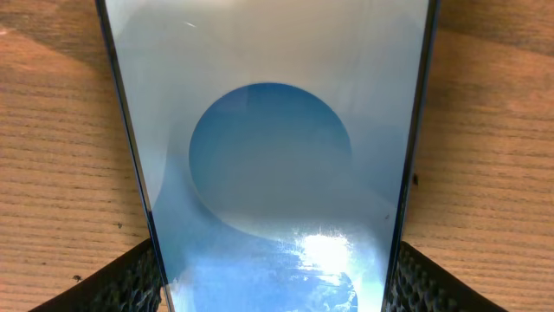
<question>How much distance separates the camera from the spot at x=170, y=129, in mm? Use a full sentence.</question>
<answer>From where the picture was taken, the spot at x=170, y=129 is about 79 mm away.</answer>
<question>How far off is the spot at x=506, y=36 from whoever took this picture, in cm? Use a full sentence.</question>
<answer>The spot at x=506, y=36 lies at roughly 7.3 cm from the camera.</answer>
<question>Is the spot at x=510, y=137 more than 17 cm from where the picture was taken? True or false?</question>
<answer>False.</answer>
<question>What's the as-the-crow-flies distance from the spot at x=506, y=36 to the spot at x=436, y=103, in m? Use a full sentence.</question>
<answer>The actual distance between the spot at x=506, y=36 and the spot at x=436, y=103 is close to 0.023 m.</answer>
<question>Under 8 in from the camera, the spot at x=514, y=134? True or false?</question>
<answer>True.</answer>
